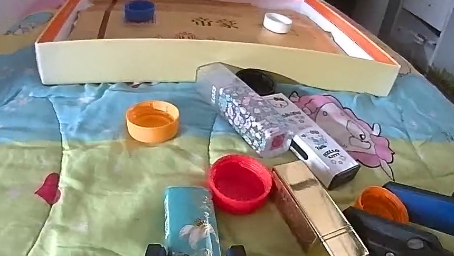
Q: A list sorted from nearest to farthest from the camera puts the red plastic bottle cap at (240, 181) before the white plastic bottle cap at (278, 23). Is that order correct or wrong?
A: correct
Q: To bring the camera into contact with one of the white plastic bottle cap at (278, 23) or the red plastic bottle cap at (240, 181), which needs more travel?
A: the white plastic bottle cap
